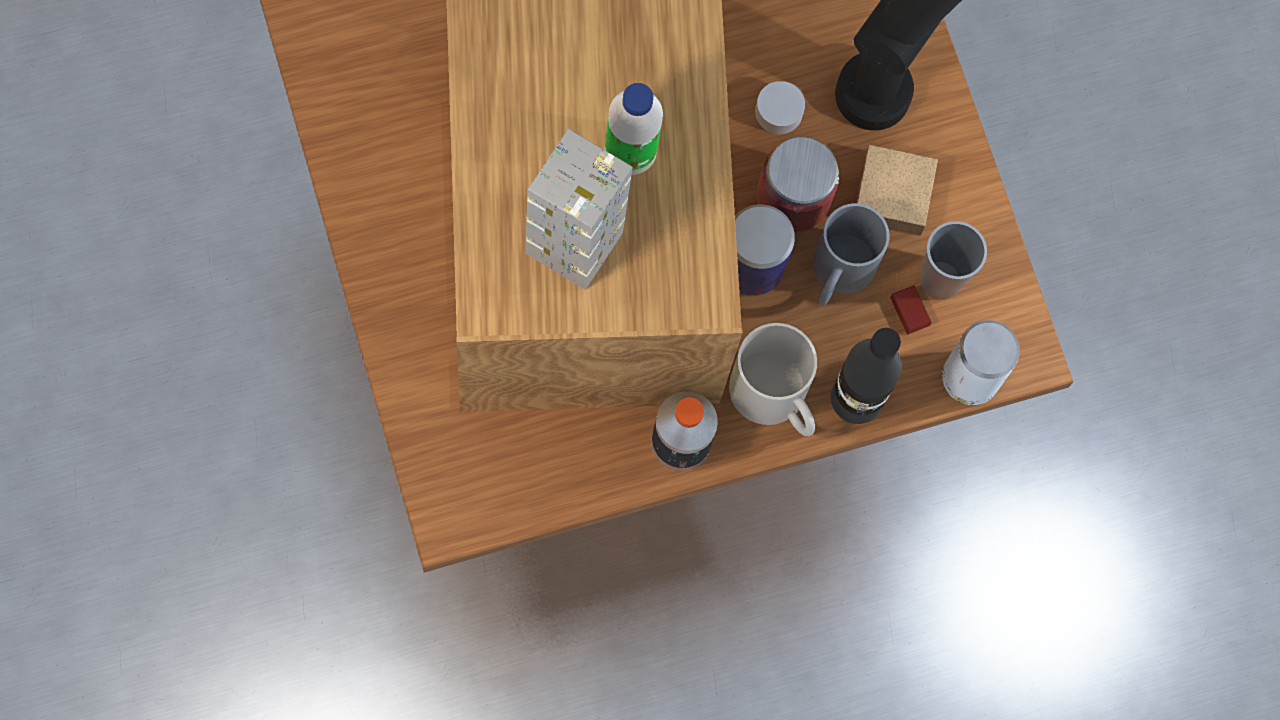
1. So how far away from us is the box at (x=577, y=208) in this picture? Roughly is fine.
8ft.
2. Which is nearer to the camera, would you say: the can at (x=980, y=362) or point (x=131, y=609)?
The can at (x=980, y=362).
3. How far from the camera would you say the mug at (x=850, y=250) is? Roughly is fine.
10ft.
